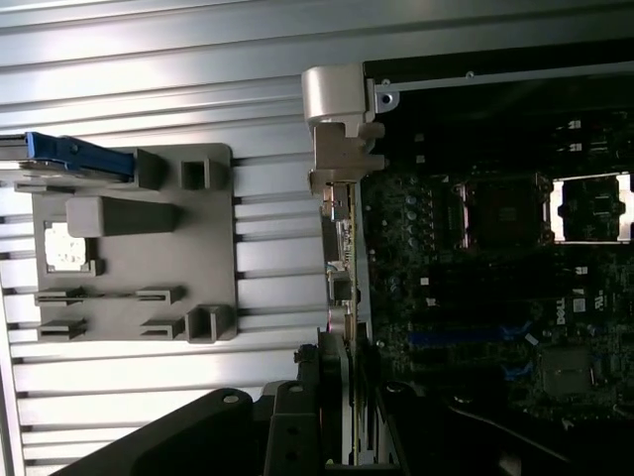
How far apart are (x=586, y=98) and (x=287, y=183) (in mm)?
275

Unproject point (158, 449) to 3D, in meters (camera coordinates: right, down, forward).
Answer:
(-0.032, 0.042, 0.079)

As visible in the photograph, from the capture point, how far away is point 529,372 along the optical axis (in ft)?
1.27

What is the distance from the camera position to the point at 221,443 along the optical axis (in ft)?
0.31

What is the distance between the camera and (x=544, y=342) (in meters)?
0.39

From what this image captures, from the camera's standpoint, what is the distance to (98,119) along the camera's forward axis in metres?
0.41

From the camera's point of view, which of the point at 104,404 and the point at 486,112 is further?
the point at 104,404

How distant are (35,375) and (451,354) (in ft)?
1.51

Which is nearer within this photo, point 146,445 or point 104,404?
point 146,445

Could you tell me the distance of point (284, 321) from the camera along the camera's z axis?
16.33 inches

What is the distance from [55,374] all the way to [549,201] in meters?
0.56

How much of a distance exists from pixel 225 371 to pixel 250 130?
0.848 feet

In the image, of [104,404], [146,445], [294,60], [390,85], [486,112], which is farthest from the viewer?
[104,404]

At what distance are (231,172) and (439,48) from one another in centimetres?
24.4

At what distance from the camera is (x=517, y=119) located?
1.206 feet

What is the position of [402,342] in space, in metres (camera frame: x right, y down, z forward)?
(0.088, 0.101, 0.393)

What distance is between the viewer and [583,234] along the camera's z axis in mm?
376

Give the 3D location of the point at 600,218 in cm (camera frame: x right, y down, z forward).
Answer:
(27.6, -2.4, 37.4)

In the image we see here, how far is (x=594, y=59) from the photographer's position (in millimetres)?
225

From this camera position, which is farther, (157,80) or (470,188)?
(157,80)

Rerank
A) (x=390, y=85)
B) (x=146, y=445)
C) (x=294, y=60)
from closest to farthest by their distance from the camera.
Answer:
1. (x=146, y=445)
2. (x=390, y=85)
3. (x=294, y=60)

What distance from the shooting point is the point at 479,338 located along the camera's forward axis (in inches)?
15.22

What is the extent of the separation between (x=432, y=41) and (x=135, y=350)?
45.2 centimetres
